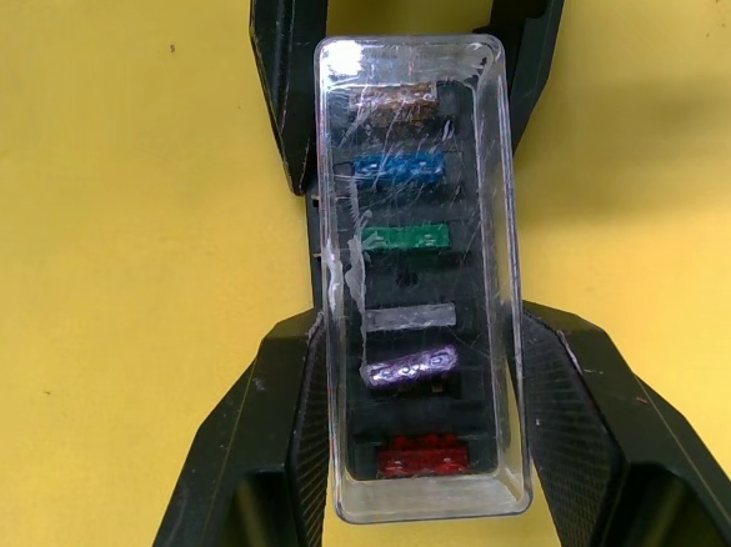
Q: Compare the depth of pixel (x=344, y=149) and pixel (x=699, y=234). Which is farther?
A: Pixel (x=699, y=234).
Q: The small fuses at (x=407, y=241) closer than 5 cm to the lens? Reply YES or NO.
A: NO.
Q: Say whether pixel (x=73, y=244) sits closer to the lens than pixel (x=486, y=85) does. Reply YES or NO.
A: NO.
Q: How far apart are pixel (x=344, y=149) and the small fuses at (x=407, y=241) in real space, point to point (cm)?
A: 2.3 cm.
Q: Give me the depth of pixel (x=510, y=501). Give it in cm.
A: 9.3 cm.
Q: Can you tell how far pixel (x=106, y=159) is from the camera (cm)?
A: 12.9 cm.
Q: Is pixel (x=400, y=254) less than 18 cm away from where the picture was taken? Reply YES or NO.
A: YES.
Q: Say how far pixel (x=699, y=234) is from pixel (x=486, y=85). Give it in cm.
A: 7.7 cm.
